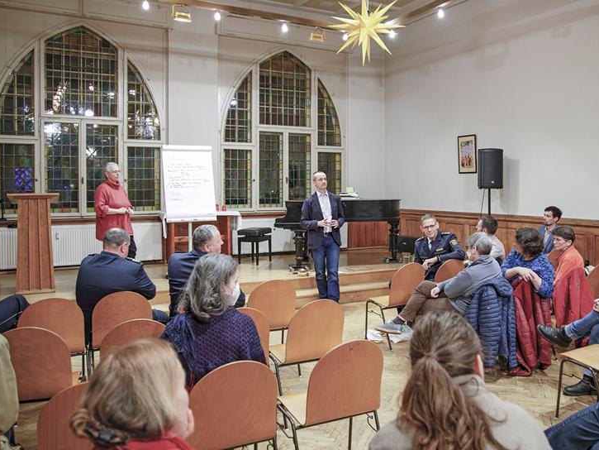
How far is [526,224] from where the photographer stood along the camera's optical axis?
302 inches

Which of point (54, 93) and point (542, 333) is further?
point (54, 93)

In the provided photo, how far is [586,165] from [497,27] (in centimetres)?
266

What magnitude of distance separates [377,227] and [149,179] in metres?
4.48

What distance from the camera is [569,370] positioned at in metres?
4.25

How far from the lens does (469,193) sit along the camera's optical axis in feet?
28.3

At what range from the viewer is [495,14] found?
8058mm

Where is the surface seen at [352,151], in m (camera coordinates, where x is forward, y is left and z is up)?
(10.54, -1.07, 1.47)

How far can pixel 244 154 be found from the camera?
9751 mm

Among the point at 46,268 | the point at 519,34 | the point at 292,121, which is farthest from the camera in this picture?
the point at 292,121

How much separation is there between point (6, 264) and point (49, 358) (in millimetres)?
6026

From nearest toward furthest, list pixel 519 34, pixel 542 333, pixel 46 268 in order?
pixel 542 333 → pixel 46 268 → pixel 519 34

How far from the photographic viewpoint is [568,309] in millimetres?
4164

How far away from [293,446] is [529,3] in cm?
718

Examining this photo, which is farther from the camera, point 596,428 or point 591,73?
point 591,73

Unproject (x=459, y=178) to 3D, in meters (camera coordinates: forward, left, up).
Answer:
(8.83, -2.72, 0.79)

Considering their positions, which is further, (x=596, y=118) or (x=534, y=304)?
(x=596, y=118)

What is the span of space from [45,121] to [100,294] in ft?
18.6

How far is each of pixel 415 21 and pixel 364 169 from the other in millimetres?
2946

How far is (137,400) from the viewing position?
50.5 inches

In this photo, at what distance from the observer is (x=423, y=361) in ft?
4.75

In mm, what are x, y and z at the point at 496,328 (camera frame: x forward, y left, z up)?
(3842, -1464, -768)

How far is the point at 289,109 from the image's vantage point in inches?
397
